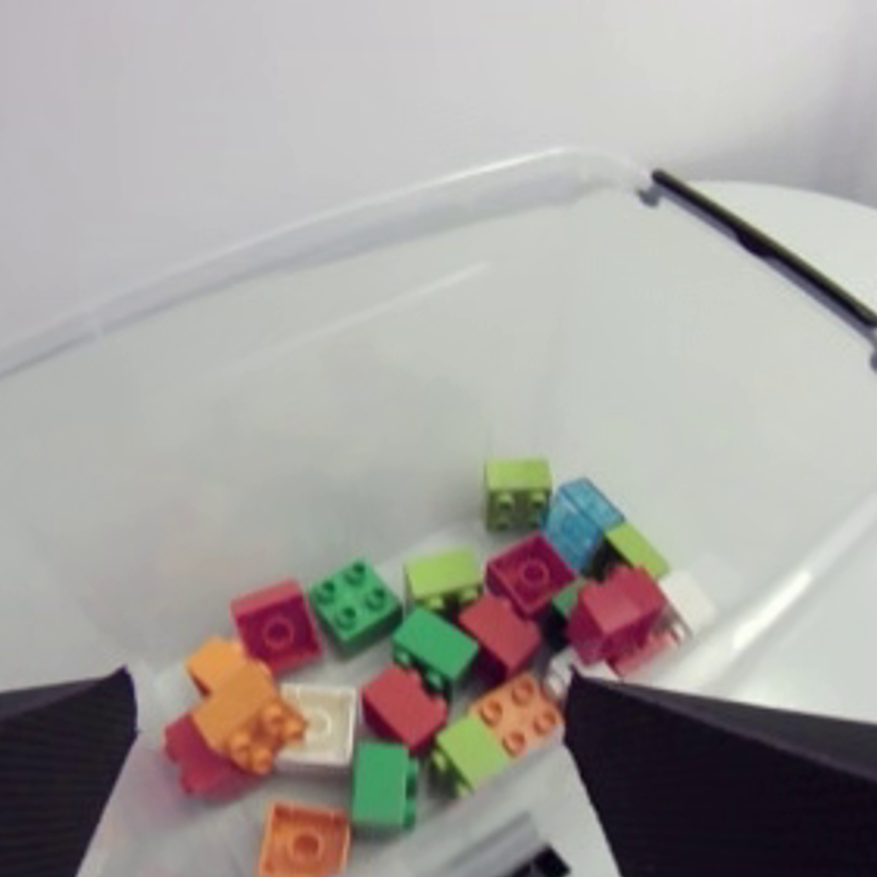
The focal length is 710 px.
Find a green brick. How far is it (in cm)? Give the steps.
Pixel: (354, 603)
Edge pixels: (322, 628), (385, 586)
Size in pixels = √((385 - 322)² + (628 - 586)²) = 76 px
Real size ≈ 3.3 cm
Distance from the camera = focal length · real size / size in pixels = 710 · 3.3 / 76 = 30.8 cm
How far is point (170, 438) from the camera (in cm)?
24.9
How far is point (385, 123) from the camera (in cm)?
46.1
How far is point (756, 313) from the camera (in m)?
0.214
